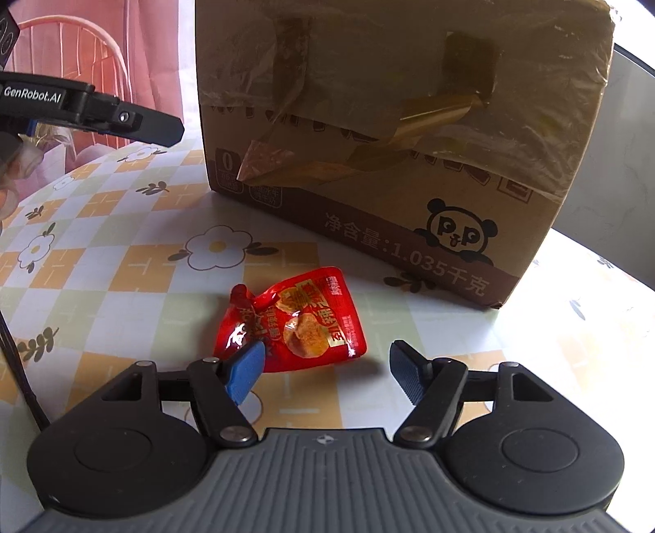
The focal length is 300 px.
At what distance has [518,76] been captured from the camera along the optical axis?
0.10 meters

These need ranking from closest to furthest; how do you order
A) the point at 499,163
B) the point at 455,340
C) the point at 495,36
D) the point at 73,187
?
the point at 495,36
the point at 499,163
the point at 455,340
the point at 73,187

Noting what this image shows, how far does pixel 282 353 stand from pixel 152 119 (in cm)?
14.3

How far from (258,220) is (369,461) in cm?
23.9

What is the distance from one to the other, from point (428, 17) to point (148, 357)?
0.807 feet

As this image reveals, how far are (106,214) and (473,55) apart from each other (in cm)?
35.5

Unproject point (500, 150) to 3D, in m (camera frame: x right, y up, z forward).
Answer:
(0.093, 0.064, 0.134)

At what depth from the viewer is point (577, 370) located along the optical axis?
6.16 inches

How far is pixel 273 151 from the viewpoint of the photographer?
166 mm

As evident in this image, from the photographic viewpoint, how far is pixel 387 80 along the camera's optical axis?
14.4 centimetres

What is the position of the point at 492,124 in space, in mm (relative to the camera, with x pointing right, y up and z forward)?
(87, 76, 128)

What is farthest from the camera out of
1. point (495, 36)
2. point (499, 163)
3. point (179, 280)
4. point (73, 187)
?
point (73, 187)

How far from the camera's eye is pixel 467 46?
109mm

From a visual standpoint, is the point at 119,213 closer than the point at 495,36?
No

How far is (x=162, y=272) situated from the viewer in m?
0.21

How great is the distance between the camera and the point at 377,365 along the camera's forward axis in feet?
0.55

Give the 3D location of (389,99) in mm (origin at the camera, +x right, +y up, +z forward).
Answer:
(36, 96, 150)

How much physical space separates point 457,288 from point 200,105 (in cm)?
26.6

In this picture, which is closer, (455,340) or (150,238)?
(455,340)

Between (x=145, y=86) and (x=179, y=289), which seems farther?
(x=145, y=86)

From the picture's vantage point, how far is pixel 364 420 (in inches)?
5.55

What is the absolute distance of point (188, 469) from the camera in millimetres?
43

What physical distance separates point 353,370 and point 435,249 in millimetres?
97
